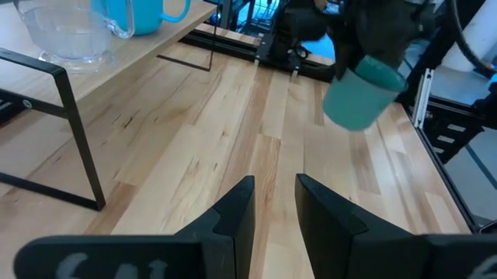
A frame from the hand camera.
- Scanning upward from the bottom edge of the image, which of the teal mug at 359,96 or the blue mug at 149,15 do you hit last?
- the blue mug
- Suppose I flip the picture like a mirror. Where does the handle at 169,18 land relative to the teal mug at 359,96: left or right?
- right
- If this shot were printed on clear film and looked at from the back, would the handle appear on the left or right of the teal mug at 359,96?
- right
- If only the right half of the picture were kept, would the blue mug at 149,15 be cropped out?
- yes
